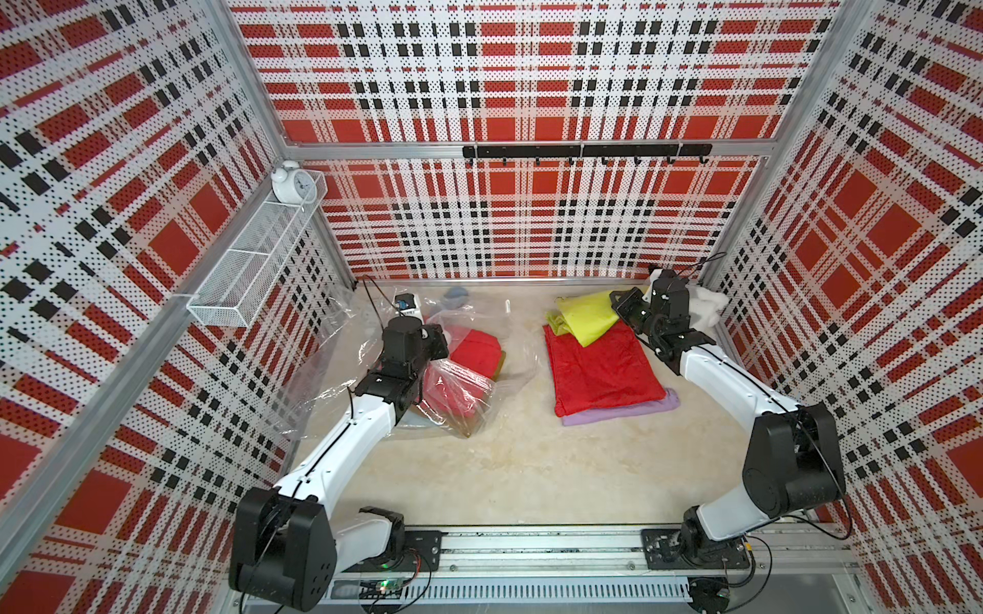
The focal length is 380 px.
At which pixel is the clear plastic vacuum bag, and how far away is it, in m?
(492, 361), 0.972 m
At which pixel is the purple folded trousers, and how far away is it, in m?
(583, 418), 0.909 m
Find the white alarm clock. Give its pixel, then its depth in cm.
(295, 185), 81.7 cm
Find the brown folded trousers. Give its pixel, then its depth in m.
(467, 428), 0.831 m
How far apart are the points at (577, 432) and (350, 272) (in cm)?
88.5
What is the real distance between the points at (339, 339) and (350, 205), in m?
0.385
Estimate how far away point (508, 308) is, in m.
0.907
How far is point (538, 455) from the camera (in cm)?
88.1
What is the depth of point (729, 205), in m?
1.066
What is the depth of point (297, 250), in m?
0.995
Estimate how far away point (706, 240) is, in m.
1.167
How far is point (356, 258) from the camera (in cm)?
120.2
